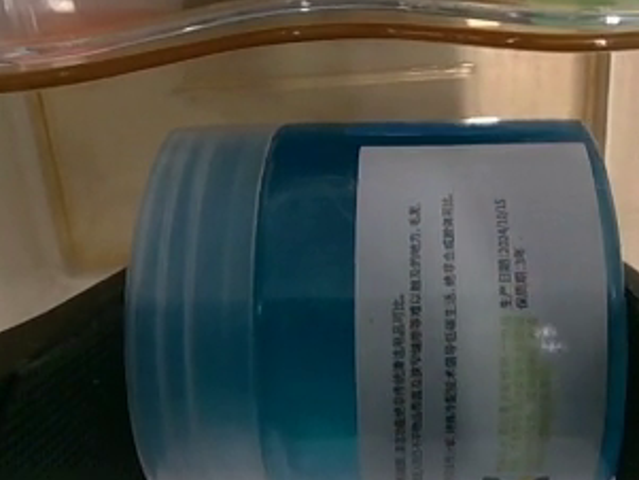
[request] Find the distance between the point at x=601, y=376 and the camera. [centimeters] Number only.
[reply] 10.7
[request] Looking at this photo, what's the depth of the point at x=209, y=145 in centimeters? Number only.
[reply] 12.4
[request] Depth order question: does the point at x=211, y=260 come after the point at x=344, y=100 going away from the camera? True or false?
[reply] False
